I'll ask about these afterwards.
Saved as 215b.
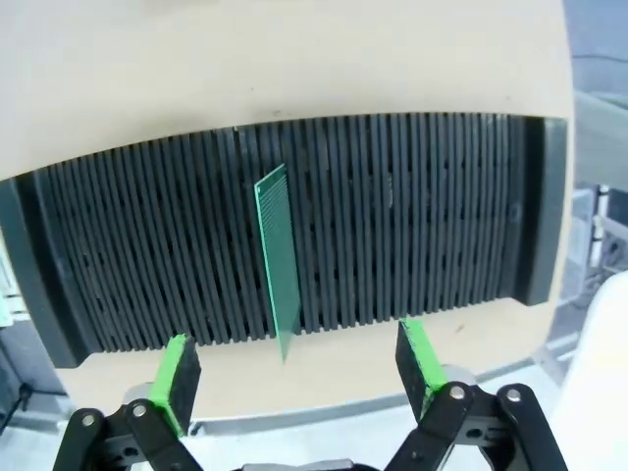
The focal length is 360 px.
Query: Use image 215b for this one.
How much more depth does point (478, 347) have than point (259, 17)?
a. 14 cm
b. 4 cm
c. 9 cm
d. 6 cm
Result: a
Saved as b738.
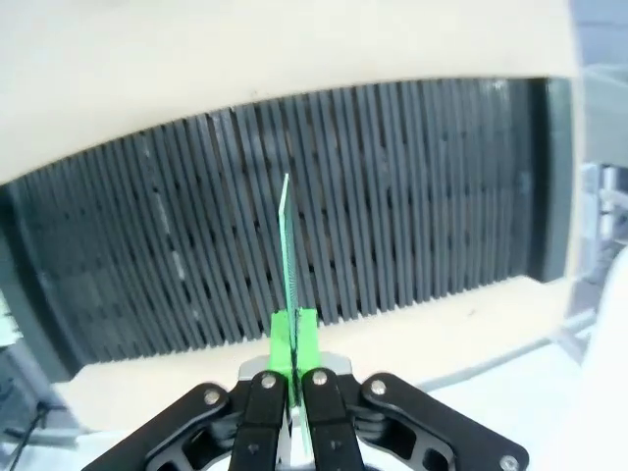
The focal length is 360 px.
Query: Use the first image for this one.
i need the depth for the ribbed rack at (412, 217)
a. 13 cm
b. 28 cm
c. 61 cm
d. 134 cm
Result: b
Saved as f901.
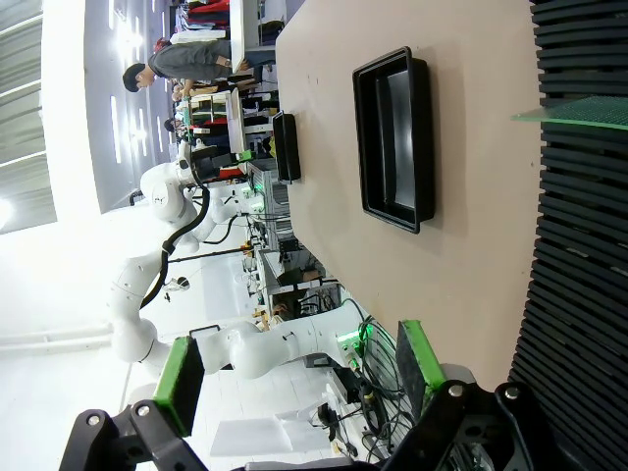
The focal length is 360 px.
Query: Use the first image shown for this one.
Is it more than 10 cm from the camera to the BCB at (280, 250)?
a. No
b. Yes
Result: b
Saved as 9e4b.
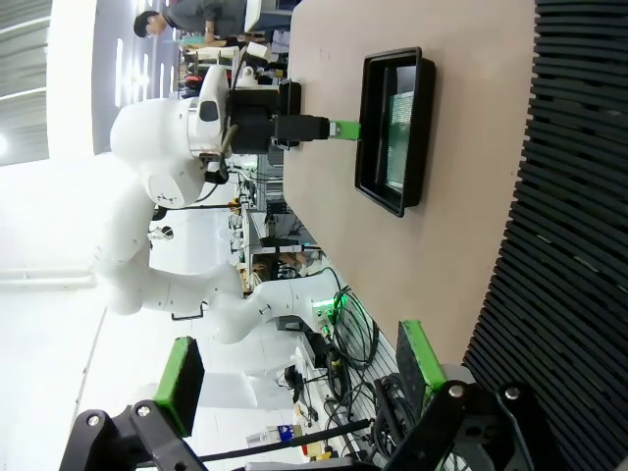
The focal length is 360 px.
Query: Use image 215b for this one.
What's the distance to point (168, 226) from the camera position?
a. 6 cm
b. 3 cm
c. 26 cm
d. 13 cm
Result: c
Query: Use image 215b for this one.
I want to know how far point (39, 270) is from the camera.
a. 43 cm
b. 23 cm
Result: b
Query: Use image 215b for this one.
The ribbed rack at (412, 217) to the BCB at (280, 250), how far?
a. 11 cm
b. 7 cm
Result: a
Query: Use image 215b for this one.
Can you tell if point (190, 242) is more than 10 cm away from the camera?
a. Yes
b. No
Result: a
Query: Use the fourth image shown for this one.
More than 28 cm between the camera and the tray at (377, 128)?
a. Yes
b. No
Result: a
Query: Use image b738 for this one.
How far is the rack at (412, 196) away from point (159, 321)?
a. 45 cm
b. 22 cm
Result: b
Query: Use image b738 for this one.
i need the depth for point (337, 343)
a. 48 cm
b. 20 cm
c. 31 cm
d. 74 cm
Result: c
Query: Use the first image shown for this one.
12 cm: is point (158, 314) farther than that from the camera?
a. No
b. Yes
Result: b
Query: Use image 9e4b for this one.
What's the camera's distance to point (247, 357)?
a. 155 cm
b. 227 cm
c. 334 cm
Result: c
